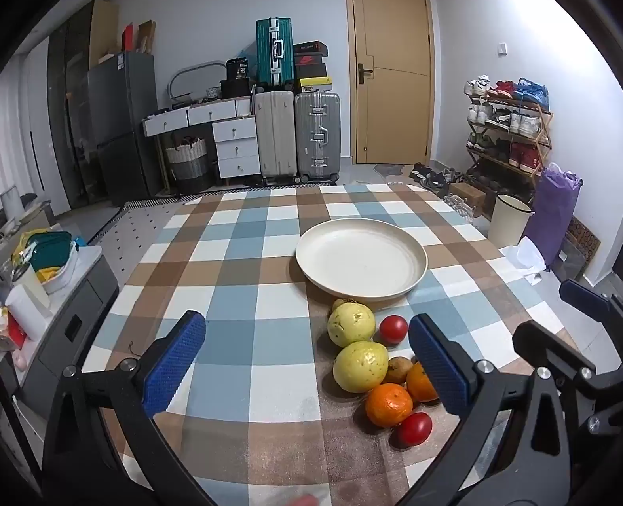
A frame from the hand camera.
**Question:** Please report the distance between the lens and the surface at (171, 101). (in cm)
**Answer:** 204.8 cm

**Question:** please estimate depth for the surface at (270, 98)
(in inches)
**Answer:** 69.2 in

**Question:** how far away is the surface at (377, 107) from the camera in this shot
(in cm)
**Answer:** 231.1 cm

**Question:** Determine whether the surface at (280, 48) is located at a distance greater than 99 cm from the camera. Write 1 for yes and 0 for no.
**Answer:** 1

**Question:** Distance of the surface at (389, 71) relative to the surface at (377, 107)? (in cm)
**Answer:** 47.5 cm

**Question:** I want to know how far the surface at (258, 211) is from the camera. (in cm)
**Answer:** 62.7 cm

